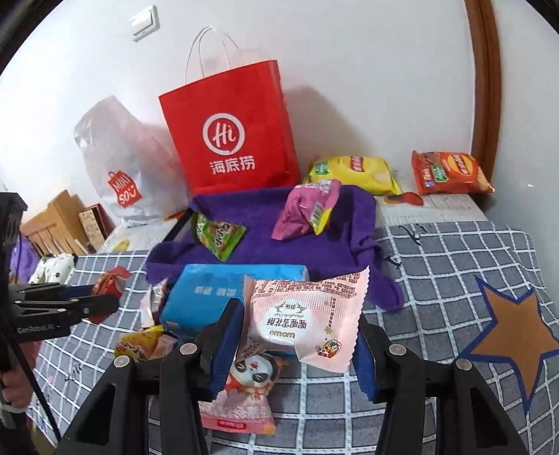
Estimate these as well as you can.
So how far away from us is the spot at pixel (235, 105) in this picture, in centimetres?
36.4 centimetres
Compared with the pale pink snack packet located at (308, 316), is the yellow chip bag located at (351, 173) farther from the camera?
yes
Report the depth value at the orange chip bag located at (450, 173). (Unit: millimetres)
386 millimetres
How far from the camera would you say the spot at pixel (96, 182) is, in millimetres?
450 millimetres
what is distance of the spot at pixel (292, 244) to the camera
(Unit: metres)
0.350 metres
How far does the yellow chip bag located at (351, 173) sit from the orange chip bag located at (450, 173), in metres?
0.221 metres
